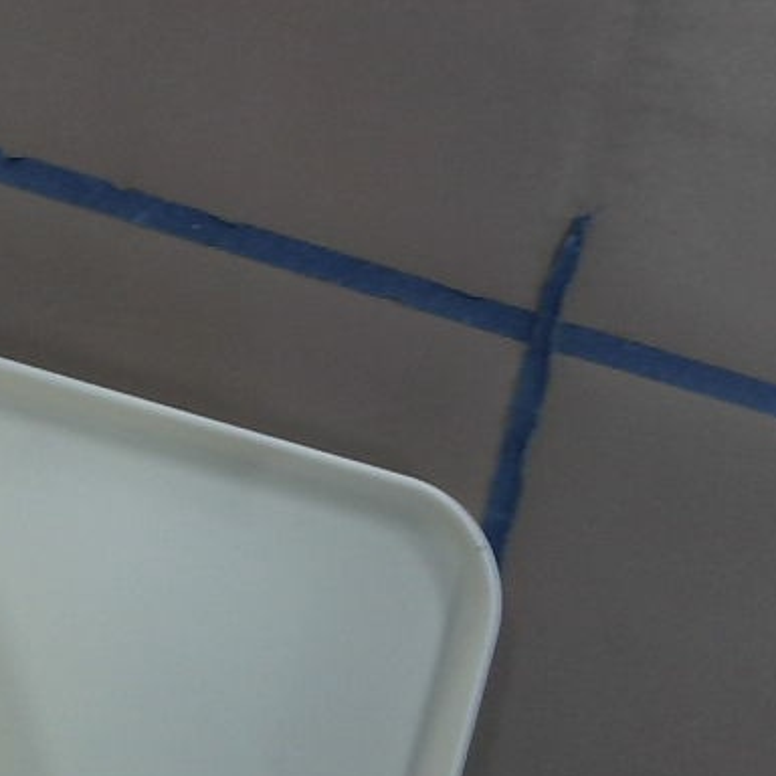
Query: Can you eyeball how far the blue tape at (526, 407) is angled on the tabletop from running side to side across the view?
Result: 74°
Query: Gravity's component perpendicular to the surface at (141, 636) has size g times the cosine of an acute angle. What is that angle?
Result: 0°
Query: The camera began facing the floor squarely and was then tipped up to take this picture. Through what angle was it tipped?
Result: 14°
